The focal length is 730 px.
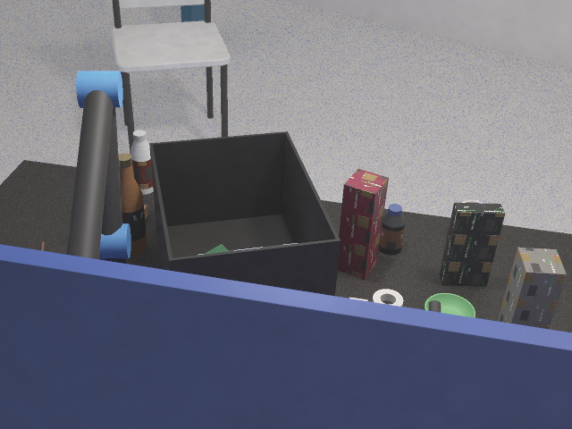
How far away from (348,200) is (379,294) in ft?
0.658

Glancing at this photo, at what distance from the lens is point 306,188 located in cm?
146.5

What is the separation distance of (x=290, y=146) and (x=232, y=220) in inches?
9.60

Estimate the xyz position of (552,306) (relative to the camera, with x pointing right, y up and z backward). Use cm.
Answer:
(47.5, -16.3, -131.2)

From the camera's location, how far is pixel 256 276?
1290mm

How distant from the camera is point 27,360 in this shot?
696 millimetres

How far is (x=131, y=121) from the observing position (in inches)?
113.87

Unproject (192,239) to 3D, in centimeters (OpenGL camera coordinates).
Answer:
(-20.8, -5.5, -163.1)

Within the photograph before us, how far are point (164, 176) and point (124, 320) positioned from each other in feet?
3.191

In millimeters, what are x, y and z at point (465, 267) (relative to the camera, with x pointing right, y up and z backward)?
(368, -109, -1509)

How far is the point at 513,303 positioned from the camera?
1.334 m

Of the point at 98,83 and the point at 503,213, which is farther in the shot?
the point at 503,213

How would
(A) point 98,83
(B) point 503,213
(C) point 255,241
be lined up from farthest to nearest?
(C) point 255,241
(B) point 503,213
(A) point 98,83

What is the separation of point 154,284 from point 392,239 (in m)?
1.039

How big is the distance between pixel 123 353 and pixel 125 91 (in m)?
2.281

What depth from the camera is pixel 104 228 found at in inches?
52.34

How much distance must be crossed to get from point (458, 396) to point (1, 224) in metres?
1.312

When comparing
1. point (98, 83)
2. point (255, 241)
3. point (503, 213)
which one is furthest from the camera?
point (255, 241)

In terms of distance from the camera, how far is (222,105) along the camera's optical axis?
2951mm

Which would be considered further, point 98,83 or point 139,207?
point 139,207

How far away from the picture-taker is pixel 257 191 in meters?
1.668

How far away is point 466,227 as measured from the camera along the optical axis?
1.450 m
